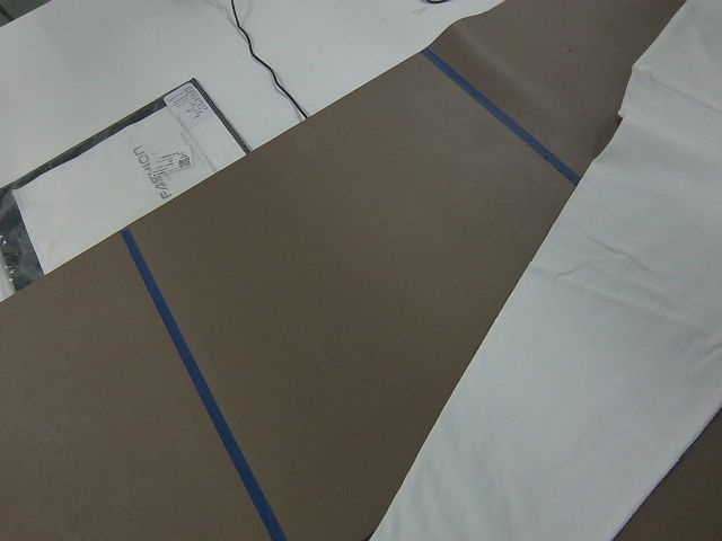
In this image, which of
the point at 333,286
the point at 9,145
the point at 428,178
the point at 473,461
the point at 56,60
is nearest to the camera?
the point at 473,461

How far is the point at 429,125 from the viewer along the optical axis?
22.47 inches

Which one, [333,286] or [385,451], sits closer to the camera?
[385,451]

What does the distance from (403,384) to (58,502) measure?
30.8 cm

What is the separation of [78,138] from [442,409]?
69.0cm

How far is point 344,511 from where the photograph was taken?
1.332 ft

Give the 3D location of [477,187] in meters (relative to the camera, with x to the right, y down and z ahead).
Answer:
(0.116, -0.086, 0.525)

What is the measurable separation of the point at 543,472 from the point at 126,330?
0.393 metres

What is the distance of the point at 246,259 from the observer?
526mm

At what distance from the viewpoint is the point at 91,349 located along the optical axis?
0.504 meters

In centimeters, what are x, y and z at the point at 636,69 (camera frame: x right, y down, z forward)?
(29.6, -22.0, 56.3)

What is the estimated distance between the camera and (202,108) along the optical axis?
78.2 centimetres

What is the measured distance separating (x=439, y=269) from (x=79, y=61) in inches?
29.81

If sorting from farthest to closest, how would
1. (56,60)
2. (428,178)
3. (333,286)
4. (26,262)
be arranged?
(56,60) > (26,262) > (428,178) > (333,286)

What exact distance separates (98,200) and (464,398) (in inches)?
22.63

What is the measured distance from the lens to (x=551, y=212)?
0.500 meters

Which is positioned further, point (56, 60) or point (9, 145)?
point (56, 60)

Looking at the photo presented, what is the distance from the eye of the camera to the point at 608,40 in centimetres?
59.0

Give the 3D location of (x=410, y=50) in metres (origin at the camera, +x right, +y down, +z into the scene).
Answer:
(0.072, -0.332, 0.778)

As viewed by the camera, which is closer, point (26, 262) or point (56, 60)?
point (26, 262)

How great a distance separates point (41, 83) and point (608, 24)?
855 millimetres

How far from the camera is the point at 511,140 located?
1.791 ft

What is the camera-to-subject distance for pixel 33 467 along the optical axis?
1.505 feet
